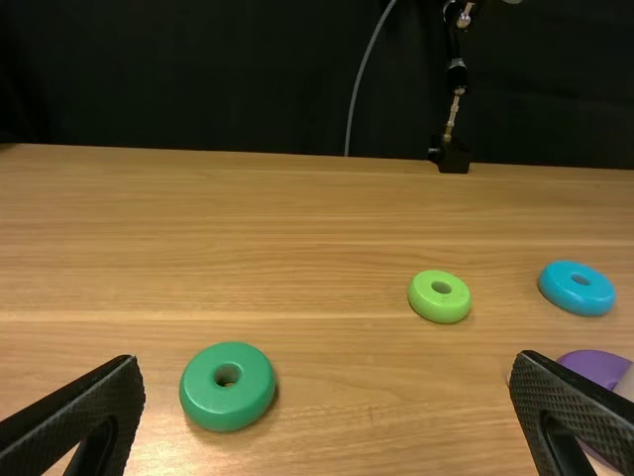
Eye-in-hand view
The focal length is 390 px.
Can you tell if the point at (558,413) is closer to the camera than the point at (112,154)? Answer yes or no. Answer: yes
Can you tell if the point at (468,15) is closer to the camera than the point at (574,419)? Answer yes or no. Answer: no
What distance is the point at (134,244) from the camera at? Use cm. Digits only. Answer: 37.5
How far off is the point at (567,268) from whoever took this picture? Use cm. Digits only. Answer: 36.5
Give the depth of the point at (82,278) relative to the camera. Use cm. Digits only. Answer: 32.9
